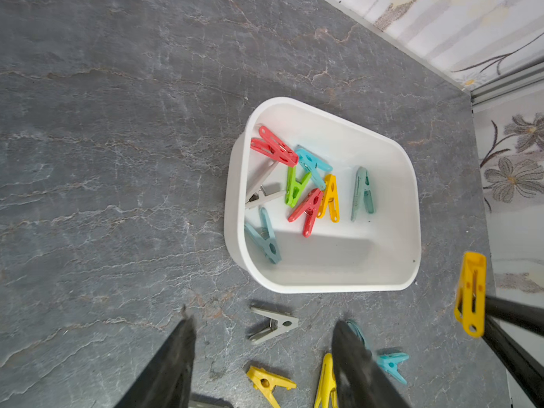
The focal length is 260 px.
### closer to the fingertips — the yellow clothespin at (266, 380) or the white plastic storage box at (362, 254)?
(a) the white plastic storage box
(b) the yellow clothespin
b

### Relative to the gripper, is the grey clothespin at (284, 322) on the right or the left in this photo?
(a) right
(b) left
a

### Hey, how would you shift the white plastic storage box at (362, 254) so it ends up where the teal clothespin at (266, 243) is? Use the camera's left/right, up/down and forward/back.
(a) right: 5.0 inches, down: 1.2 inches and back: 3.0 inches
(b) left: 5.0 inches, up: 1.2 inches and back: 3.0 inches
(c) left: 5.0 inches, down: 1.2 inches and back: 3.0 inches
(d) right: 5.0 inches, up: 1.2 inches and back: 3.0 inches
b

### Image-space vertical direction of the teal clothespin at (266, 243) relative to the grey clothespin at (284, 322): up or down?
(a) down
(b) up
b

